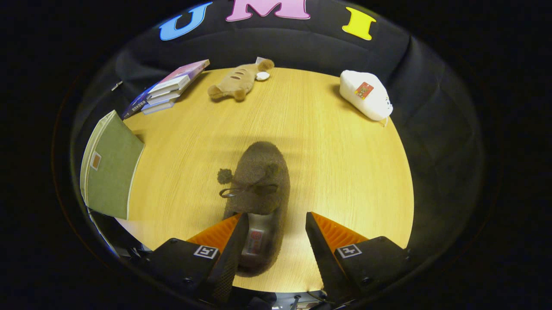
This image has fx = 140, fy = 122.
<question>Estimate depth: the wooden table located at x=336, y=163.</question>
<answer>10.3 inches</answer>
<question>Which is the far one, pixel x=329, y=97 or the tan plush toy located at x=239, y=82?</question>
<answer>pixel x=329, y=97</answer>
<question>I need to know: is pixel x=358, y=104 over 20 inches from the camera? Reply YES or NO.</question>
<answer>NO</answer>
